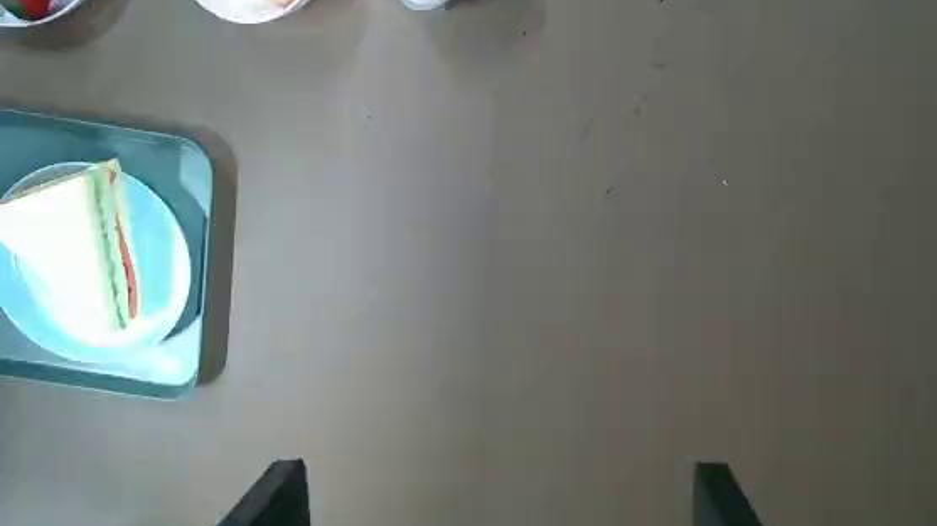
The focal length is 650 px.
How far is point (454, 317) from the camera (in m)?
0.61
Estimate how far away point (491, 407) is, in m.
0.62
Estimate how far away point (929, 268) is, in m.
0.59
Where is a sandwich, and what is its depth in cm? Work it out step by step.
Position in the image: (64, 226)
Endpoints: (18, 260), (130, 243)
Size in the image = √((130 − 18)² + (260 − 243)²) = 113 px
Physical size ≈ 9.8 cm
Depth = focal length × physical size ÷ size in the image = 650 × 9.8 ÷ 113 = 56.4 cm
